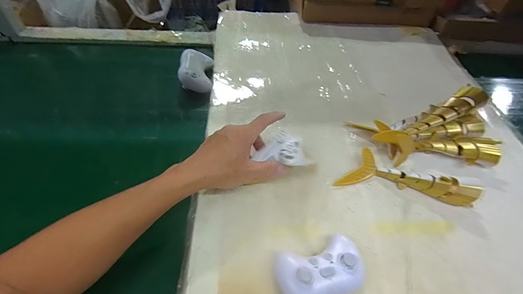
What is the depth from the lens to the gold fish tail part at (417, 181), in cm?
45.7
